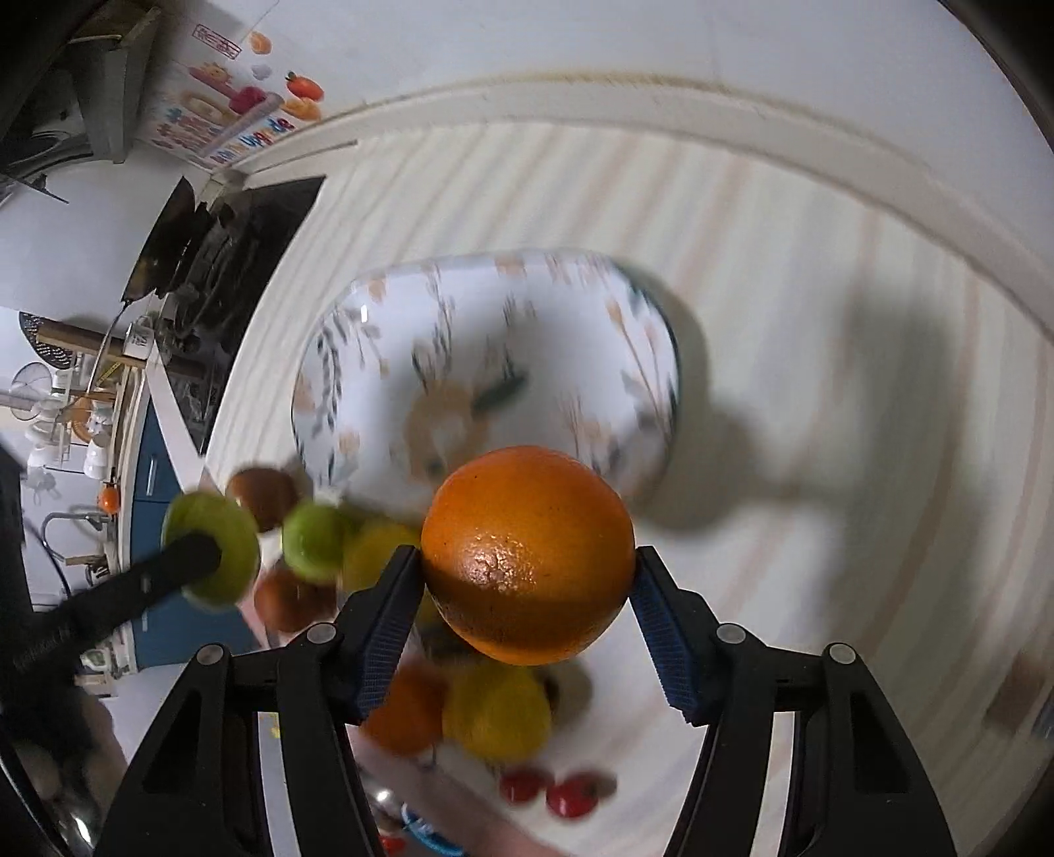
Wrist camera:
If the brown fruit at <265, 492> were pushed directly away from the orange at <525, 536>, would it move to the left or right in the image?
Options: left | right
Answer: left
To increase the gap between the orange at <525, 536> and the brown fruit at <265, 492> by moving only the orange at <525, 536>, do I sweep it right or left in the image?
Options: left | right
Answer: right
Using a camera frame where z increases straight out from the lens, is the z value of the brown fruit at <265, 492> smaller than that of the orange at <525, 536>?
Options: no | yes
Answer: no
